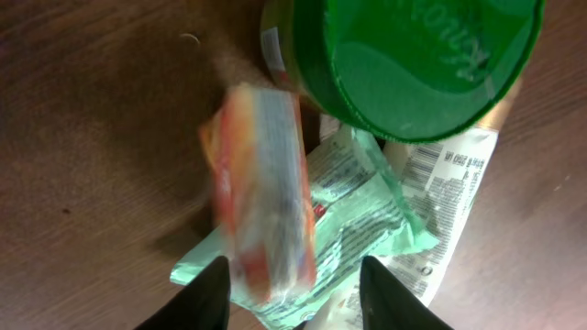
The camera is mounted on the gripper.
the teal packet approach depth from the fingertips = 4.9 centimeters.
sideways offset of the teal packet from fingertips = Right 3.9 centimeters.
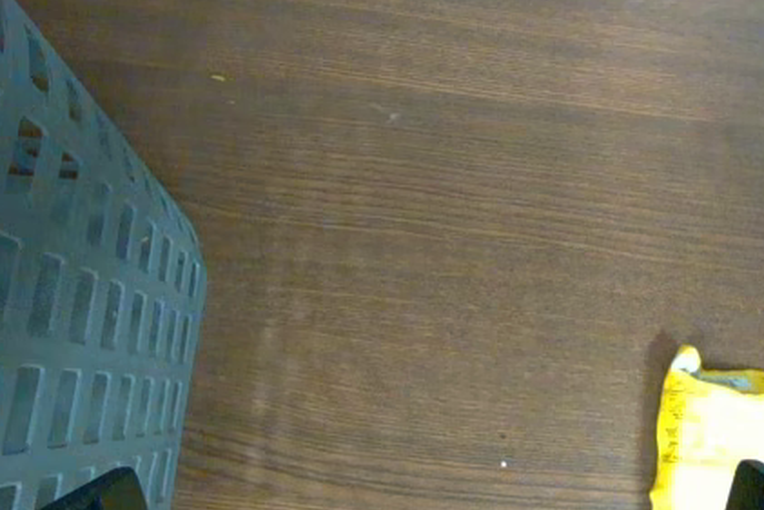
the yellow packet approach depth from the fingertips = 20.7 centimeters.
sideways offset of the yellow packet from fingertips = Right 17.6 centimeters.
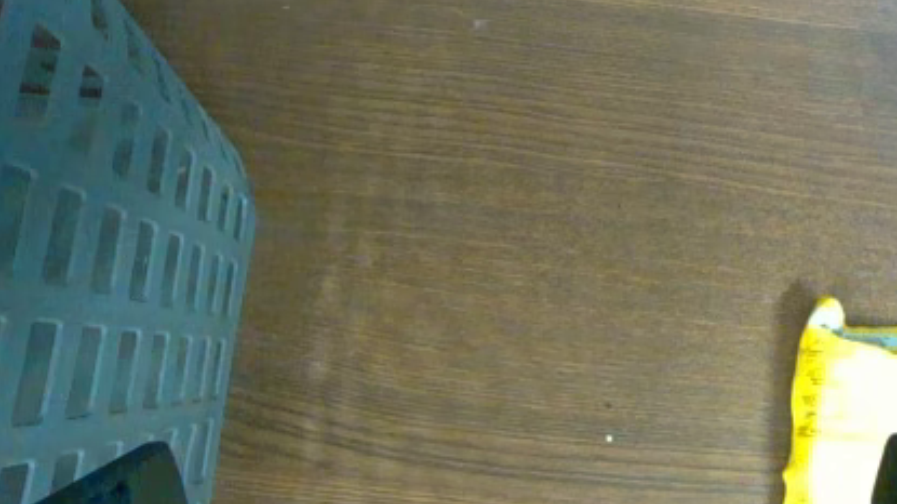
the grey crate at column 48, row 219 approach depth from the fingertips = 10.5 centimeters.
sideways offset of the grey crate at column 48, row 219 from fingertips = Left 13.5 centimeters.
